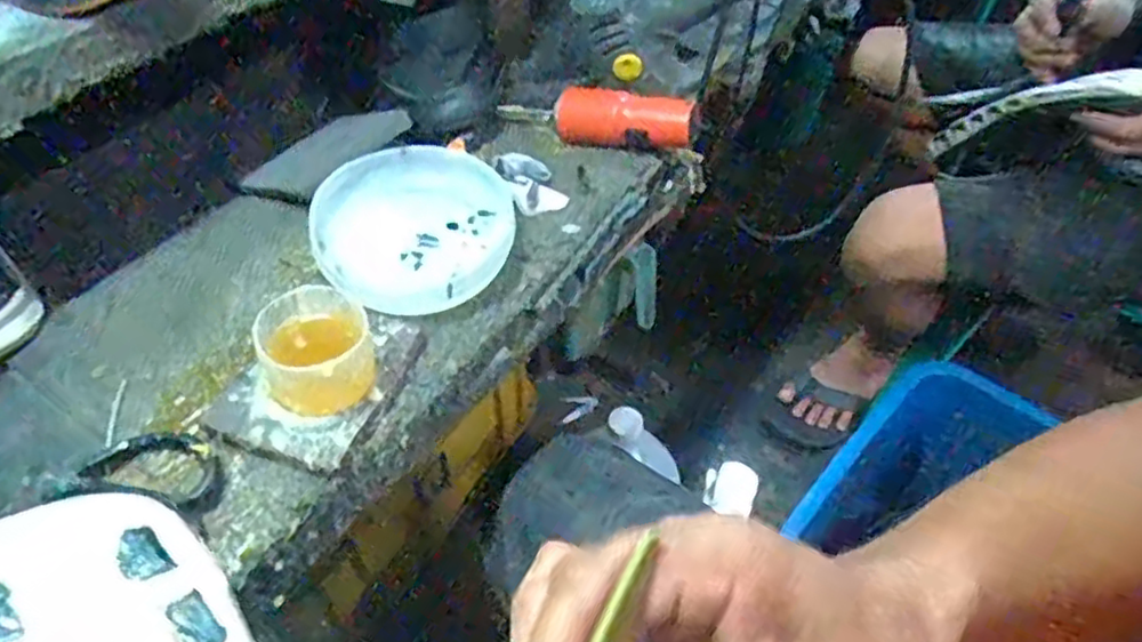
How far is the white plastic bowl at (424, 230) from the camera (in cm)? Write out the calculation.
Edges: (308, 230), (516, 230)
Actual size across the view: about 15.6 cm
Apparent size = 516 - 308 = 208 px
Focal length: about 780 px
Depth = focal length * actual size / apparent size = 780 * 15.6 / 208 = 58.5 cm
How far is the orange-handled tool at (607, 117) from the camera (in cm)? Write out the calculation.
Edges: (496, 108), (691, 122)
Actual size across the view: about 17.1 cm
Apparent size = sqrt((691 - 496)^2 + (122 - 108)^2) = 196 px
Depth = focal length * actual size / apparent size = 780 * 17.1 / 196 = 68.1 cm
